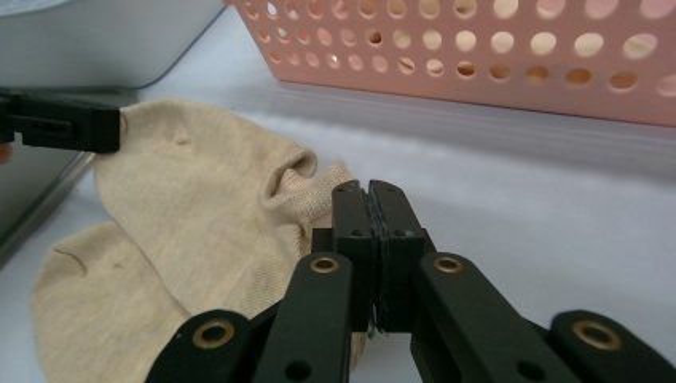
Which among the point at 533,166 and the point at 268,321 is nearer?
the point at 268,321

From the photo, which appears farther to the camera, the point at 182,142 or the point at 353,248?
the point at 182,142

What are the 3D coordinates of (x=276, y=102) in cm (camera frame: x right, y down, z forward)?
(-4.0, -5.8, 22.9)

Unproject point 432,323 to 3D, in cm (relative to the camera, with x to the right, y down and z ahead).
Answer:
(1.9, 2.6, 6.8)

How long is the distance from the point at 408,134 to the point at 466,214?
0.055 meters

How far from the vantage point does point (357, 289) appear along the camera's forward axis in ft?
0.257

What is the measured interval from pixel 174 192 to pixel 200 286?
2.45 inches

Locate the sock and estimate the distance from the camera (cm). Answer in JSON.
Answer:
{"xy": [198, 192], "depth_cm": 17.4}

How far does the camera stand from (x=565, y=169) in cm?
14.3

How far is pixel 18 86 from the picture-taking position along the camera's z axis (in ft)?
1.173

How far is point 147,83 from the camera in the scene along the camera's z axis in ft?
0.968

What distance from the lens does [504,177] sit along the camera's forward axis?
0.489 feet

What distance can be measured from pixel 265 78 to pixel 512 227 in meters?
0.192

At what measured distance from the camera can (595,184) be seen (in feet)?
0.445

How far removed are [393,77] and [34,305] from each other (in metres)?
0.217

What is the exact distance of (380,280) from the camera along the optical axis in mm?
78

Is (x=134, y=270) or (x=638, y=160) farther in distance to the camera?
(x=134, y=270)

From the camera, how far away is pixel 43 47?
0.281 metres

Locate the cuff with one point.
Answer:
[290, 171]
